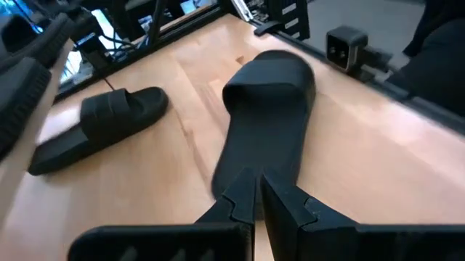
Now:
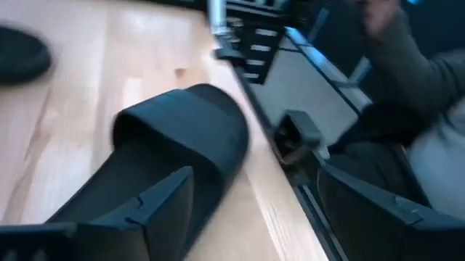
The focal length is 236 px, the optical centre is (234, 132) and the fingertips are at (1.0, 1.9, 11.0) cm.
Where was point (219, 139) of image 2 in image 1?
[287, 72]
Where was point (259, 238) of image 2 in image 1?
[351, 122]
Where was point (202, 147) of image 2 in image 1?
[280, 81]
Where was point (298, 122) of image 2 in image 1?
[339, 34]
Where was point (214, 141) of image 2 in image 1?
[285, 74]
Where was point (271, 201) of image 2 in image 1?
[349, 100]
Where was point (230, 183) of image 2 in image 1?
[312, 97]
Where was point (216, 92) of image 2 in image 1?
[271, 53]
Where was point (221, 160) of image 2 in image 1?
[298, 83]
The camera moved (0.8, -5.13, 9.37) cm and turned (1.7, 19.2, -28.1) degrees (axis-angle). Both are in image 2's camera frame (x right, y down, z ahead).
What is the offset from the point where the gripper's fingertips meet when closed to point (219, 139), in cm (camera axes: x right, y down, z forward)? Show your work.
Match in image 1: (287, 72)
Lens distortion: small
With the camera's turn undone = (287, 72) rotated by (-1.7, -19.2, 28.1) degrees = (229, 93)
Disparity in y = 93 − 139 = -46 px
Pixels from centre = 93 − 132 = -39 px
Depth = (focal length × move down − pixels from centre × move ahead) ÷ disparity = (236 × (-5.13) − (-39) × 9.37) ÷ (-46) = (-1210.68 − (-365.43)) ÷ (-46) = -845.25 ÷ (-46) = 18.4 cm
Right of the camera = (x − centre x) × depth ÷ focal length = (219 − 234) × 18.4 ÷ 236 = -1.2 cm
Down from the camera = (y − centre y) × depth ÷ focal length = (139 − 132) × 18.4 ÷ 236 = 0.5 cm
Offset = (right, down, depth) − fingertips = (-1.2, 0.5, 18.4) − (1.0, 1.9, 11.0) = (-2.2, -1.4, 7.4) cm
Between the fingers? no
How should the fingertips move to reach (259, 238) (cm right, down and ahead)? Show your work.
Match in image 1: (351, 122)
Lens distortion: small
With the camera's turn undone = (351, 122) rotated by (-1.7, -19.2, 28.1) degrees = (257, 162)
Disparity in y = 162 − 238 = -76 px
Pixels from centre = 162 − 132 = 30 px
Depth = (focal length × move down − pixels from centre × move ahead) ÷ disparity = (236 × (-5.13) − 30 × 9.37) ÷ (-76) = (-1210.68 − 281.1) ÷ (-76) = -1491.78 ÷ (-76) = 19.6 cm
Right of the camera = (x − centre x) × depth ÷ focal length = (259 − 234) × 19.6 ÷ 236 = 2.1 cm
Down from the camera = (y − centre y) × depth ÷ focal length = (238 − 132) × 19.6 ÷ 236 = 8.8 cm
Offset = (right, down, depth) − fingertips = (2.1, 8.8, 19.6) − (1.0, 1.9, 11.0) = (1.1, 6.9, 8.6) cm
Between the fingers? no
